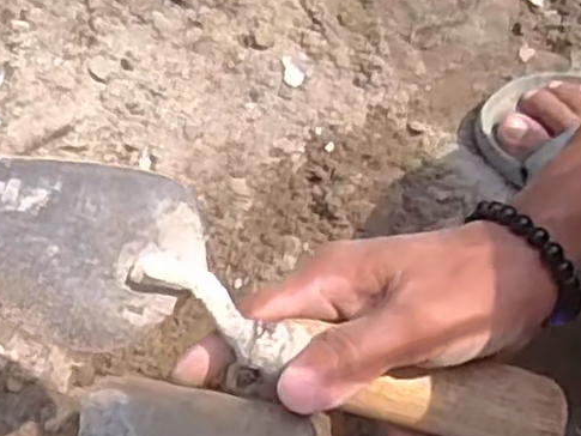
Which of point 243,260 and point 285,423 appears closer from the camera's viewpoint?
point 285,423

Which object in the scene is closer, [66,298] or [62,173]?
[62,173]

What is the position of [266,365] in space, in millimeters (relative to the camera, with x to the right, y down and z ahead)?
(-10, 56, 315)

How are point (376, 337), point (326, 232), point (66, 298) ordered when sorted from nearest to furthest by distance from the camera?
point (376, 337) < point (66, 298) < point (326, 232)

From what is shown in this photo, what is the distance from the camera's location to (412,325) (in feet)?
0.983

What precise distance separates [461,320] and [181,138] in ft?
0.994

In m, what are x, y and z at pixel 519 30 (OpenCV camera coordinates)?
(0.171, -0.141, 0.626)

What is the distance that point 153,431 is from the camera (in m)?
0.310

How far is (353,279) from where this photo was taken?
1.045 ft

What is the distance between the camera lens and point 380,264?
0.317 m

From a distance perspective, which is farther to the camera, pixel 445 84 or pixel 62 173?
pixel 445 84

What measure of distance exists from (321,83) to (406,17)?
0.300 feet

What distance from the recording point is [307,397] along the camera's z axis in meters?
0.301

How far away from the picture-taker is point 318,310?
12.94 inches

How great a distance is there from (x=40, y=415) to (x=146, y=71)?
246 mm

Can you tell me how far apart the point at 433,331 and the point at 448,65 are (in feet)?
1.153

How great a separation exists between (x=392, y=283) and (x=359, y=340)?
0.028 metres

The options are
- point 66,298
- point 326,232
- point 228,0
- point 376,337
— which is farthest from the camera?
point 228,0

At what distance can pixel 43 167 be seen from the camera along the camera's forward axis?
29.8 cm

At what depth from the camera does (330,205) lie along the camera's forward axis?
1.761ft

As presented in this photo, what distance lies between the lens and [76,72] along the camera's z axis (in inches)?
22.38

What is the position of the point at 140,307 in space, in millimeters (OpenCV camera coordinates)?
(-64, 38, 345)

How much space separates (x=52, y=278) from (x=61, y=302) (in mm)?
13
